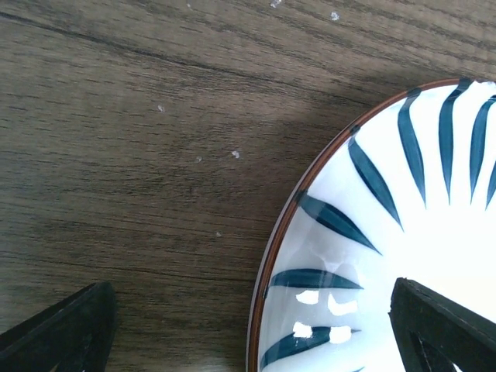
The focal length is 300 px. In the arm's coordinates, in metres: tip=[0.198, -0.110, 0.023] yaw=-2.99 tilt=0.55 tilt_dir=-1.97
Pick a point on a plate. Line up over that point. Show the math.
Plate: pixel (395, 201)
Spot straight below the gripper: (252, 298)
Error right in the image ≈ 0.064 m
Error up in the image ≈ 0.030 m
Image right, in the arm's axes = (cos(yaw), sin(yaw)) = (cos(-2.99), sin(-2.99)) = (-0.989, -0.151)
Image up, in the arm's axes = (-sin(yaw), cos(yaw)) = (0.151, -0.989)
Move = error right × image right + error up × image up = 0.064 × (-0.989, -0.151) + 0.030 × (0.151, -0.989) = (-0.059, -0.039) m
Target = tip + move = (0.198, -0.110) + (-0.059, -0.039) = (0.139, -0.149) m
Length of the move = √((-0.059)² + (-0.039)²) = 0.071 m
Lined up before moving (within 0.02 m)? 0.071 ≥ 0.02, so no
